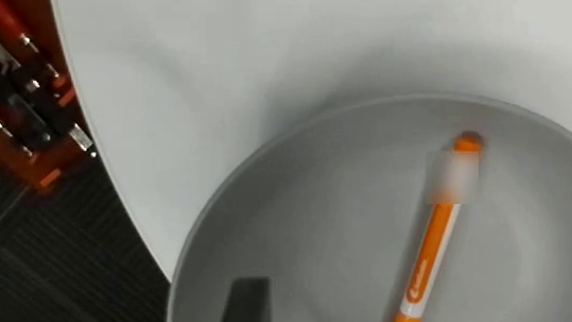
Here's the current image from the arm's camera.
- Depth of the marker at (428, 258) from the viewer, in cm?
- 30.3 cm.
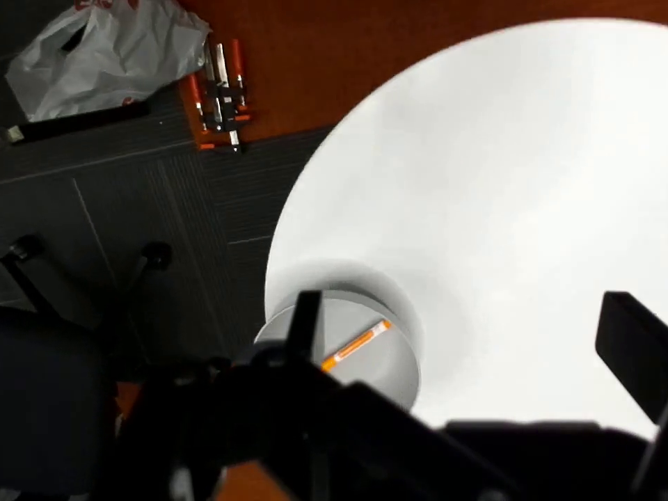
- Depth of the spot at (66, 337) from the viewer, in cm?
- 102.7 cm.
